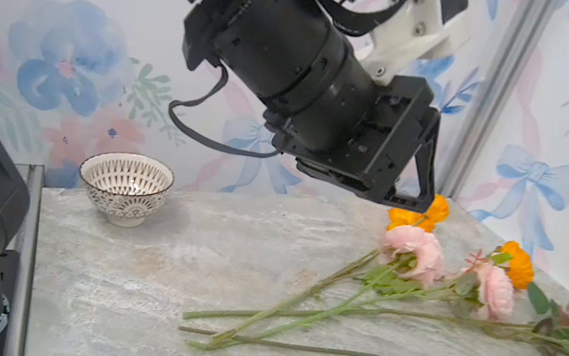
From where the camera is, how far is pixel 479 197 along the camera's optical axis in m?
0.856

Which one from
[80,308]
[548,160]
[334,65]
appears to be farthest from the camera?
[548,160]

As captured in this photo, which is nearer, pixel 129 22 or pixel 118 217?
pixel 118 217

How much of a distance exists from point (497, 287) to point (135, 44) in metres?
0.519

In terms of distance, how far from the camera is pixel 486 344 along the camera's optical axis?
0.511 m

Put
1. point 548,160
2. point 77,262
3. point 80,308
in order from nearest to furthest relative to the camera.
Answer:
point 80,308, point 77,262, point 548,160

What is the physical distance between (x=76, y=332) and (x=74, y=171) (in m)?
0.324

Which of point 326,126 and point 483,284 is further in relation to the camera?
point 483,284

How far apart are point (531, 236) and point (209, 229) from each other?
0.525m

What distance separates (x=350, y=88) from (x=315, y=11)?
0.048m

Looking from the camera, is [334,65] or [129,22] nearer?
[334,65]

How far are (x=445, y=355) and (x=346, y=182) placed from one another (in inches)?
10.83

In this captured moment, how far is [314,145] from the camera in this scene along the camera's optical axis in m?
0.298

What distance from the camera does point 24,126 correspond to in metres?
0.570

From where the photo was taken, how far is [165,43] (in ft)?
1.962

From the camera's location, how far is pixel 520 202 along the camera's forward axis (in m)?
0.791

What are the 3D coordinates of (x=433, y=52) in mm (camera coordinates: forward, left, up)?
(332, -95, 74)

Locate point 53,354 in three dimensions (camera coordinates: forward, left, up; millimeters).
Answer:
(327, 198, -140)

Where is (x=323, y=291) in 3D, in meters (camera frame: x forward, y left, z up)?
(0.513, -0.043, -0.128)

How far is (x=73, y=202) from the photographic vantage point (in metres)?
0.538

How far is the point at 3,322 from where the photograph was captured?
1.064 ft

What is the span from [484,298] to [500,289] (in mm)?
18

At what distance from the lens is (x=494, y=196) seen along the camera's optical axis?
0.832 m
